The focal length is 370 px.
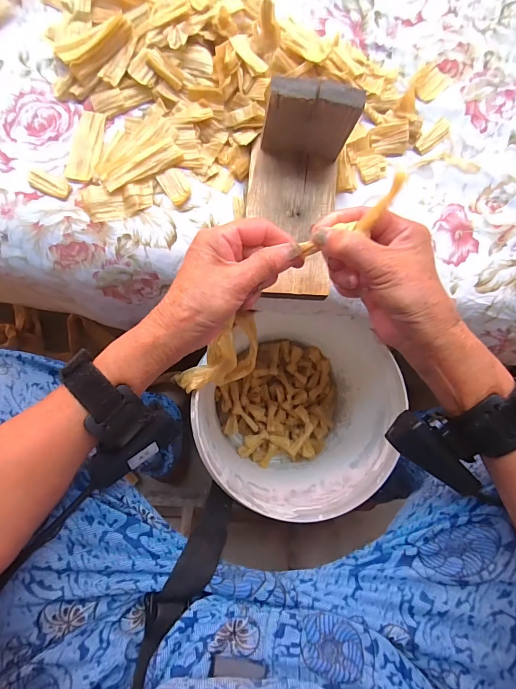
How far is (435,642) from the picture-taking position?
0.900 ft

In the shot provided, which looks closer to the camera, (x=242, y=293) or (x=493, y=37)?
(x=242, y=293)

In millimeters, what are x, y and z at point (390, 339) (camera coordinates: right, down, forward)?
(98, -4, 271)

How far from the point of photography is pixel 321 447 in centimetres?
64.5

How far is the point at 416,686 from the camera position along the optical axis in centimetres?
26.5

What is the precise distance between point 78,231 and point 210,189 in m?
0.131

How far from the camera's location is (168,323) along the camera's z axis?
0.792ft

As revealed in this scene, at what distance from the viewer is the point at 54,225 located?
1.126ft

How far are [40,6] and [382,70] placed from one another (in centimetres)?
35.2

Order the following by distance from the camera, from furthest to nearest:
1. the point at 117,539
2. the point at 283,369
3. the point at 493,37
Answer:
the point at 283,369 > the point at 493,37 > the point at 117,539

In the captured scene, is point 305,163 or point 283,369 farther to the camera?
point 283,369

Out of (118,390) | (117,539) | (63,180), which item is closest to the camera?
(118,390)

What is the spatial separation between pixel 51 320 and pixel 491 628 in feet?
2.426

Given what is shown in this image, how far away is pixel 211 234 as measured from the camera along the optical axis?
25.6 centimetres

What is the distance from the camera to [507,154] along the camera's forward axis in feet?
1.237

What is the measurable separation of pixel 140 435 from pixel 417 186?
0.355 m

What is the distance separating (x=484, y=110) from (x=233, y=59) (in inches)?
10.32

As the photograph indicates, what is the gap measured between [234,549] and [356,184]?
0.648 m

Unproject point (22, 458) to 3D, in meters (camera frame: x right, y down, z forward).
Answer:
(-0.138, 0.067, 0.214)

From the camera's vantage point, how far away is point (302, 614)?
276 millimetres

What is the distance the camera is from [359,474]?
479 millimetres

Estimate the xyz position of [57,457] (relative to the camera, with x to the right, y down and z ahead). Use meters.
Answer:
(-0.123, 0.069, 0.224)

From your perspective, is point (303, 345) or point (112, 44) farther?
point (303, 345)
